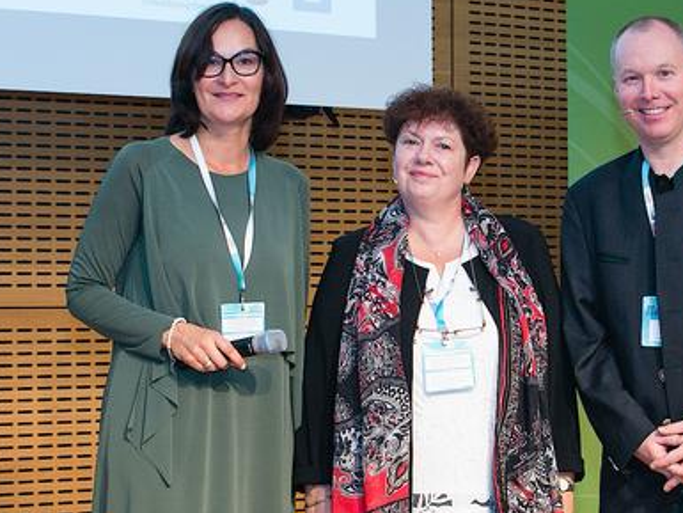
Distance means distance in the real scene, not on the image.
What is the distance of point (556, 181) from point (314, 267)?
94 centimetres

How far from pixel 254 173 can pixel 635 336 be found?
79cm

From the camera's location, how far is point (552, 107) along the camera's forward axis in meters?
3.76

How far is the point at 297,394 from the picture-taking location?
6.69 feet

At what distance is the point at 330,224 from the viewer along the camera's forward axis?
3.55m

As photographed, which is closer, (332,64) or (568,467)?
(568,467)

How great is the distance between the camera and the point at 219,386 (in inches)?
76.8

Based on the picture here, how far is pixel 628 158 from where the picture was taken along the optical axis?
6.79 feet

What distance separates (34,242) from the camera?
3212 millimetres

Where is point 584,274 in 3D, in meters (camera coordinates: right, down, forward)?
(0.47, 0.03, 2.01)

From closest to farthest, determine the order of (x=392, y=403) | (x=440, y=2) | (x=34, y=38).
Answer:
(x=392, y=403), (x=34, y=38), (x=440, y=2)

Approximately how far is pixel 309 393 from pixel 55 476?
61.4 inches

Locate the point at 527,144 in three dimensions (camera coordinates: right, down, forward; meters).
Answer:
(0.66, -0.40, 3.73)

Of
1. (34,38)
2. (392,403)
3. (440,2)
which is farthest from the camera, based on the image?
(440,2)

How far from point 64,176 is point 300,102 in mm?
756

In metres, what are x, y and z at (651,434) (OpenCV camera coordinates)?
(0.55, 0.31, 1.84)

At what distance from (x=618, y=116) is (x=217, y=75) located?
1.54 metres

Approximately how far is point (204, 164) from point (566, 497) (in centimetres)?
92

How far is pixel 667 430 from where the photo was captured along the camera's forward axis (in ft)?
6.00

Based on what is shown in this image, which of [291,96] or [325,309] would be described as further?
[291,96]

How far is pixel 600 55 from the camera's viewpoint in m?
3.12

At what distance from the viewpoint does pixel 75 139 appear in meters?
3.27
